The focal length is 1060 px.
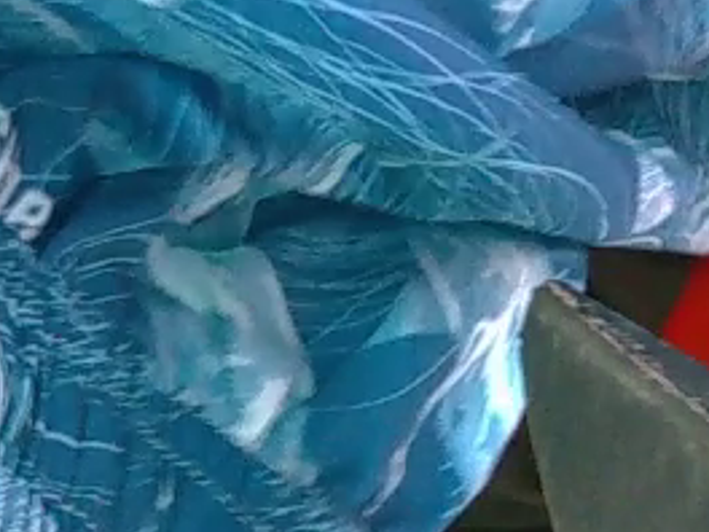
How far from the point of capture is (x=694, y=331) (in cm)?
30.7

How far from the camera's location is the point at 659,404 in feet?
0.336

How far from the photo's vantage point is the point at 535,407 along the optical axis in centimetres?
14.4

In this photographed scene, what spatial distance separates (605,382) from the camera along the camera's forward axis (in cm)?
11.5

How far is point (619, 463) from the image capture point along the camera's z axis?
112 mm
